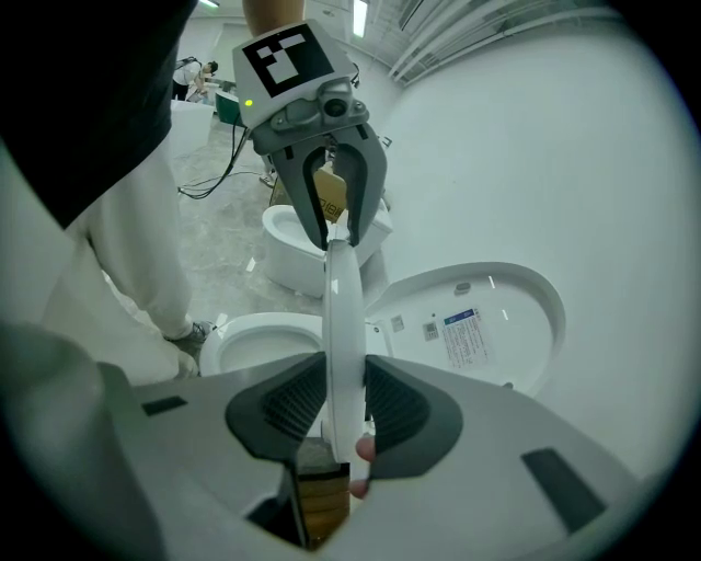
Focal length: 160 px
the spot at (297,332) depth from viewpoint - 583 mm.
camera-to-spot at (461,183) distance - 609 mm.
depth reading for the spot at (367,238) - 744 mm.
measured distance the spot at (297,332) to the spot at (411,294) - 426 mm.
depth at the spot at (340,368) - 104 mm.
